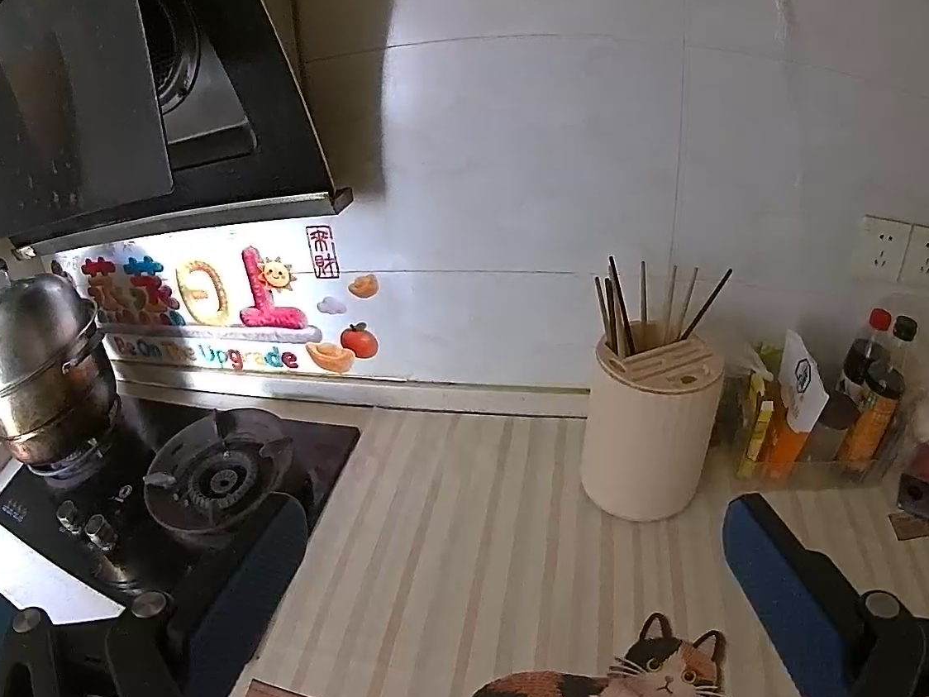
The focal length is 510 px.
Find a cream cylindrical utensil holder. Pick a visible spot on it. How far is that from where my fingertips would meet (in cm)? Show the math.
Where the fingertips would meet: at (514, 478), depth: about 13.1 cm
Cream cylindrical utensil holder: at (656, 400), depth: about 45.7 cm
Forward = object depth - fingertip depth = 45.7 - 13.1 = 32.6 cm
Right of the fingertips: about 13.1 cm
Down from the fingertips: about 1.6 cm
Distance = sqrt(forward^2 + right^2 + down^2) = sqrt(32.6^2 + 13.1^2 + 1.6^2) = 35.2 cm
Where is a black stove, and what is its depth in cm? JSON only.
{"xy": [197, 504], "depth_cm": 51.2}
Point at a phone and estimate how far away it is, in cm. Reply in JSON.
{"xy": [927, 501], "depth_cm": 50.2}
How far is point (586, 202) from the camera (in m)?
0.549
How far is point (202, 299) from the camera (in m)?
0.667
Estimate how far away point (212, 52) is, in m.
0.371
